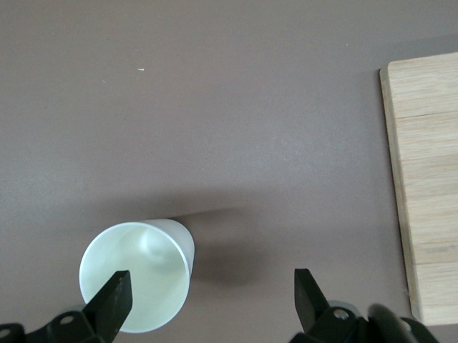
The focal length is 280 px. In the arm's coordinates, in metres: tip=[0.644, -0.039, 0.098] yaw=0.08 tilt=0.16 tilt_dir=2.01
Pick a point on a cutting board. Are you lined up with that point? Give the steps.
Cutting board: pixel (418, 86)
Going straight down, the gripper lands at: (224, 238)
Offset right in the picture: about 0.178 m
Offset up in the picture: about 0.138 m
Picture right, in the arm's axes = (cos(yaw), sin(yaw)) = (cos(0.08), sin(0.08)) = (0.997, 0.080)
Picture up, in the arm's axes = (-sin(yaw), cos(yaw)) = (-0.080, 0.997)
Move = offset right * picture right + offset up * picture up = 0.178 * (0.997, 0.080) + 0.138 * (-0.080, 0.997) = (0.166, 0.152) m
Goal = tip + move = (0.644, -0.039) + (0.166, 0.152) = (0.810, 0.113) m
Length of the move = sqrt(0.166^2 + 0.152^2) = 0.225 m
Lined up (within 0.02 m)? 0.225 >= 0.02, so no
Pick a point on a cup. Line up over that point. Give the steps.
Cup: pixel (154, 249)
Going straight down, the gripper lands at: (224, 238)
Offset right in the picture: about -0.067 m
Offset up in the picture: about -0.010 m
Picture right, in the arm's axes = (cos(yaw), sin(yaw)) = (cos(0.08), sin(0.08)) = (0.997, 0.080)
Picture up, in the arm's axes = (-sin(yaw), cos(yaw)) = (-0.080, 0.997)
Move = offset right * picture right + offset up * picture up = -0.067 * (0.997, 0.080) + (-0.010) * (-0.080, 0.997) = (-0.066, -0.015) m
Goal = tip + move = (0.644, -0.039) + (-0.066, -0.015) = (0.578, -0.054) m
Length of the move = sqrt((-0.066)^2 + (-0.015)^2) = 0.068 m
Already lined up (within 0.02 m)? 0.068 >= 0.02, so no
